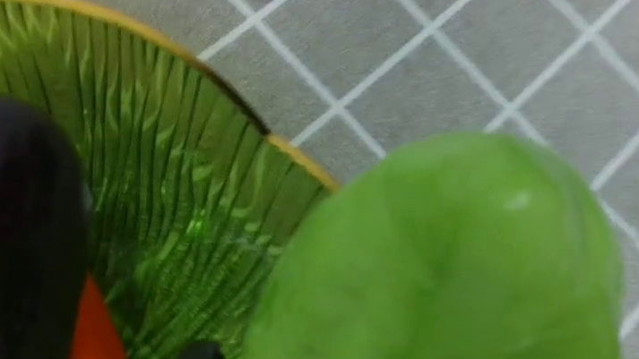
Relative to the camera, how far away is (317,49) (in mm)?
269

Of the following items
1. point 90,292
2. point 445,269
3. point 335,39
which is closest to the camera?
point 445,269

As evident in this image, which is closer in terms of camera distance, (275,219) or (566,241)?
(566,241)

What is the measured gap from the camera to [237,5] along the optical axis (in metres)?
0.27

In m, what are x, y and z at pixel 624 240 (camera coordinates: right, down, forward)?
(0.104, 0.021, 0.270)

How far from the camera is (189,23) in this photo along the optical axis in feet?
0.86

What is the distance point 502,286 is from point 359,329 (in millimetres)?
16

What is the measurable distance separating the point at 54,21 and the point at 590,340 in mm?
169

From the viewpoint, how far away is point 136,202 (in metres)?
0.23

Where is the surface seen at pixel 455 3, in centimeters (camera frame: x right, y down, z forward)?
(4.9, -6.4, 29.1)

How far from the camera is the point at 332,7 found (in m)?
0.28

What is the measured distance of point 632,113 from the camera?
11.48 inches

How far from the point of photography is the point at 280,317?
0.09 metres

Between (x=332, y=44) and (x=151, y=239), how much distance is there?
3.62 inches

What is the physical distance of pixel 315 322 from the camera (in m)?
0.09

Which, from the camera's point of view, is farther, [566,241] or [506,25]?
[506,25]

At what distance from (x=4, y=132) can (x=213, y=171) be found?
0.216 feet

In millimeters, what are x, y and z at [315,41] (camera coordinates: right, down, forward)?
(-1, -46, 270)

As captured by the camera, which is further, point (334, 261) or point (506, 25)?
point (506, 25)

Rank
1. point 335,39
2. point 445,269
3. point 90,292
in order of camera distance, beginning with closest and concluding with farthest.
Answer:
point 445,269
point 90,292
point 335,39

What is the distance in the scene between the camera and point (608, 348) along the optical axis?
0.276 feet

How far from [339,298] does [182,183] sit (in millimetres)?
145

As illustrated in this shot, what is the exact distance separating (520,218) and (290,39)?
0.20 metres
